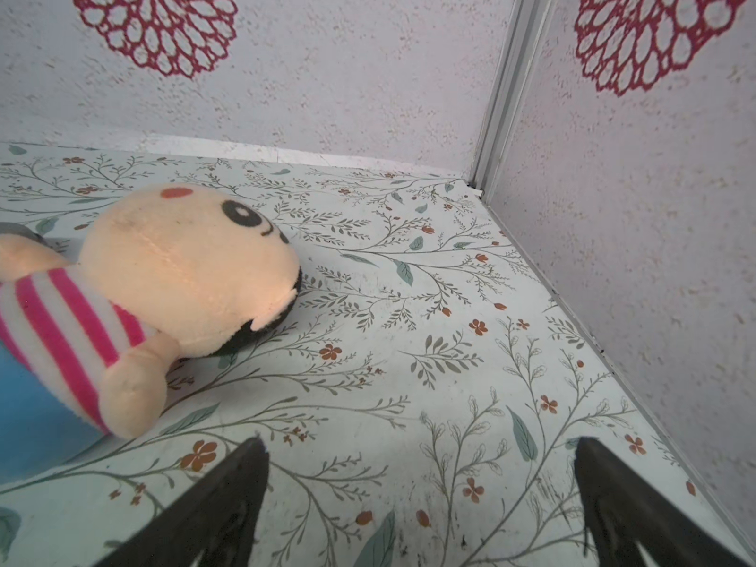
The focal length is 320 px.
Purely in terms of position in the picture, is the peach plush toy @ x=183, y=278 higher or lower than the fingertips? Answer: In the picture, the peach plush toy @ x=183, y=278 appears higher than the fingertips.
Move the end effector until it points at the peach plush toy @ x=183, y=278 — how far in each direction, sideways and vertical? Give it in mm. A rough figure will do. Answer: 127mm left and 14mm up should do it.
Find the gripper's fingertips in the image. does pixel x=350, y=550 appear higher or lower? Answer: Pixel x=350, y=550 is lower in the image.
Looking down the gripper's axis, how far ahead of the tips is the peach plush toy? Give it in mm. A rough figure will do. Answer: 84mm along the approach axis.
